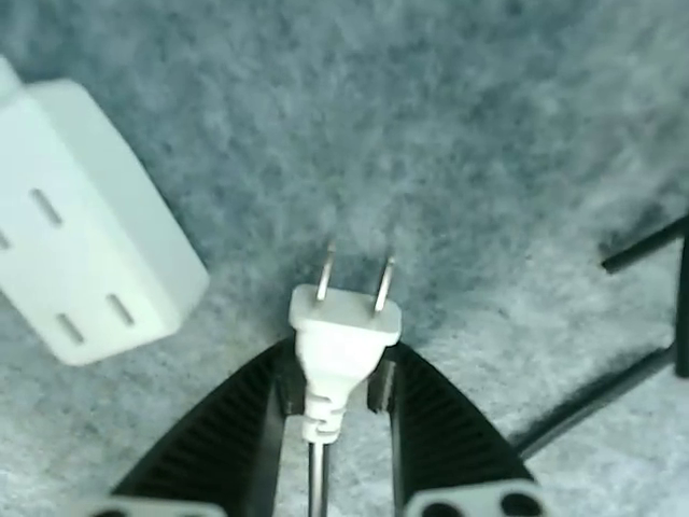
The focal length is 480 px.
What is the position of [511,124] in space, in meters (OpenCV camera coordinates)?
(0.028, -0.024, 0.087)

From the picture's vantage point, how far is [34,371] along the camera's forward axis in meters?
0.12

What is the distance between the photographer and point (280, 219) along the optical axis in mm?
99

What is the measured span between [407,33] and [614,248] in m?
0.06

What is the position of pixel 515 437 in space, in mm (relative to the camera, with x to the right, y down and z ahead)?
(41, 46, 126)

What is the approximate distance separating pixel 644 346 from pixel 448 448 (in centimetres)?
5.5

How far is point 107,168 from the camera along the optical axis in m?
0.09

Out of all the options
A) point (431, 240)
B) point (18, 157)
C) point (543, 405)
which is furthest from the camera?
point (543, 405)

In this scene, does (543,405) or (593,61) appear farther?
(543,405)

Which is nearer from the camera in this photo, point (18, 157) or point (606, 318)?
point (18, 157)

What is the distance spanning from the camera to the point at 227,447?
0.289ft

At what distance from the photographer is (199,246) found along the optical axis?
0.10m

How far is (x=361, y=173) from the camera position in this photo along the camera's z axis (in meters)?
0.09

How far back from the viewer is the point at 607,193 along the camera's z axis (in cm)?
9.2

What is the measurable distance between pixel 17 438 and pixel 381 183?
0.13 meters

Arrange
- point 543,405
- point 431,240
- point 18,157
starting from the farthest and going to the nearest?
point 543,405, point 431,240, point 18,157

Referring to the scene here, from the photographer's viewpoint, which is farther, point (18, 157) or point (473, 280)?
point (473, 280)

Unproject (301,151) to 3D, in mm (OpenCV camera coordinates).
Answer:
(-10, -20, 92)

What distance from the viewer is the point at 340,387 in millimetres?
101

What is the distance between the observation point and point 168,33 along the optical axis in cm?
8.3

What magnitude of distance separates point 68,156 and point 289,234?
0.04 metres

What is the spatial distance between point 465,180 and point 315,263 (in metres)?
0.04
